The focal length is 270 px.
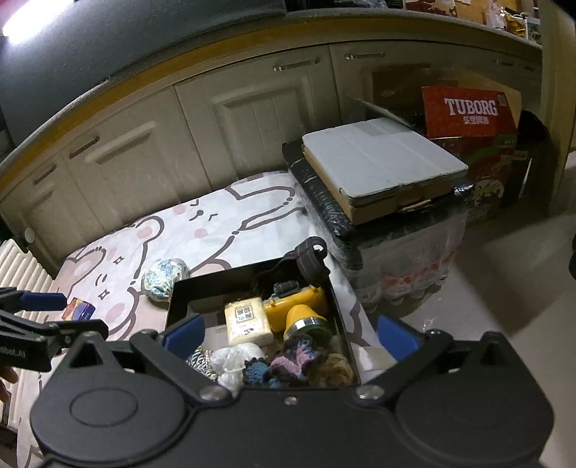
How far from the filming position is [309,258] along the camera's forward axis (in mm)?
280

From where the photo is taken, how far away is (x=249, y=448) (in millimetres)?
39

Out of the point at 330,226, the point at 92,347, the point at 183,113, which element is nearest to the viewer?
the point at 92,347

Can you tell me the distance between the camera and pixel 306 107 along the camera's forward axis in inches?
20.40

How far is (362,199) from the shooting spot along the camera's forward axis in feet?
0.981

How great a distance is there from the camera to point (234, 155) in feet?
1.832

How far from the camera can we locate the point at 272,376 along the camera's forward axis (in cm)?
22.4

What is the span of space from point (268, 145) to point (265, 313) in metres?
0.408

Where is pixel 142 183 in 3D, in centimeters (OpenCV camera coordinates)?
(-35.8, -15.8, 53.8)

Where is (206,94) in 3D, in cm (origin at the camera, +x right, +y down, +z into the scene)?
(-18.0, -31.7, 45.4)

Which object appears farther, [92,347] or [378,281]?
[378,281]

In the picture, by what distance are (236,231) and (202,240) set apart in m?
0.066

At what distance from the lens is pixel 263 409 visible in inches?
2.02

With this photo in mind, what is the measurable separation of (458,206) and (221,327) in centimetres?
36.1

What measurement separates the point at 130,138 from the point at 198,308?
1.358 ft

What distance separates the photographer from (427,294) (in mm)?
451

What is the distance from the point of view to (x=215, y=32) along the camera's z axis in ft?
1.138

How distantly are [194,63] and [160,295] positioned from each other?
1.364 ft

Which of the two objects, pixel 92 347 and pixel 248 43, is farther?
pixel 248 43

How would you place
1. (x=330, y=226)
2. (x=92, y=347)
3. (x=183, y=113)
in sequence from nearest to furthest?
1. (x=92, y=347)
2. (x=330, y=226)
3. (x=183, y=113)

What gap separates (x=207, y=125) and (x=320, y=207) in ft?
1.078

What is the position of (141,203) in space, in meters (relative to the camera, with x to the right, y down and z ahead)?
(-0.373, -0.116, 0.566)

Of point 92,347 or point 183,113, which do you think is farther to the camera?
point 183,113
